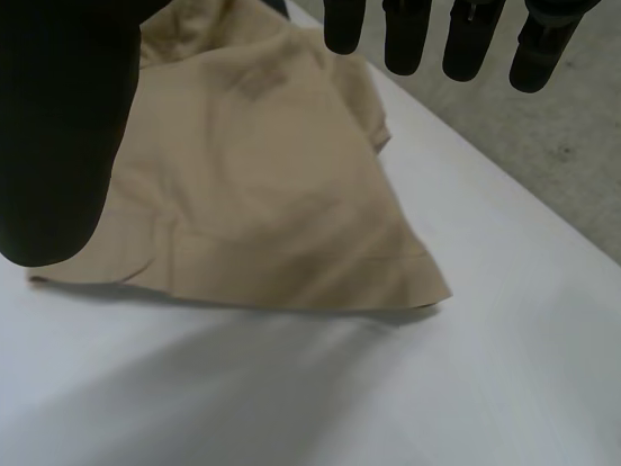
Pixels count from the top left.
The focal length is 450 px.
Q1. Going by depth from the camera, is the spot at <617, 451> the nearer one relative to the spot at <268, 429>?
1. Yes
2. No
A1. 2

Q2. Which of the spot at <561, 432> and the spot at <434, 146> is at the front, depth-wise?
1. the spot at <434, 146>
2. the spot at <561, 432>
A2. 2

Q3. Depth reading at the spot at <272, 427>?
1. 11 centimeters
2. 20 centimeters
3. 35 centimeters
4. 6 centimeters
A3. 2

